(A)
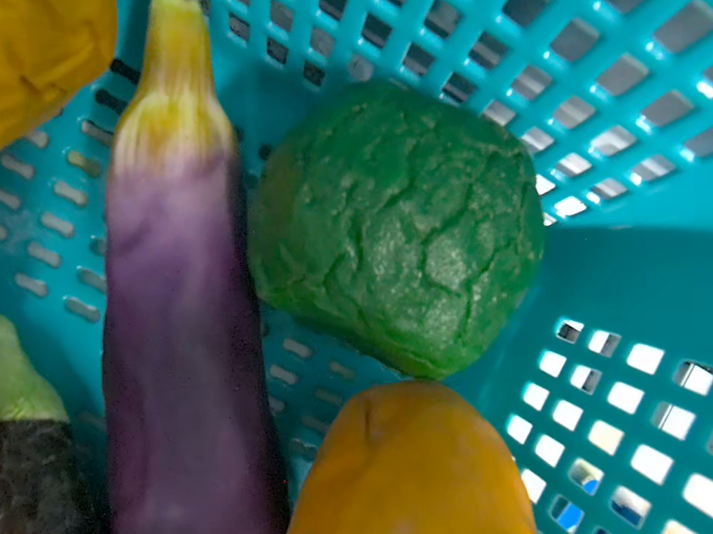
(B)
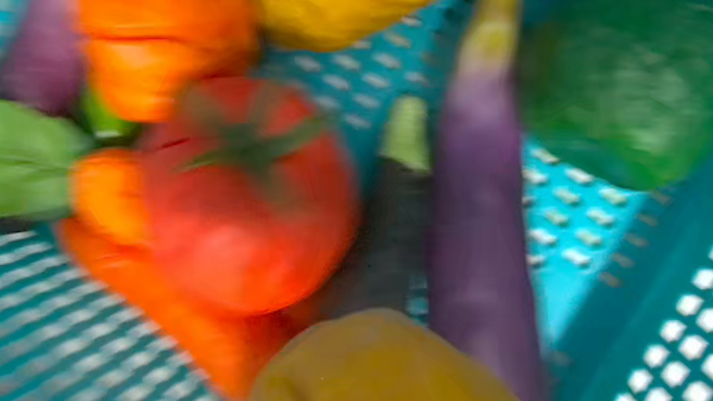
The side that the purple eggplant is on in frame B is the right.
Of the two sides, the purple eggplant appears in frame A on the left.
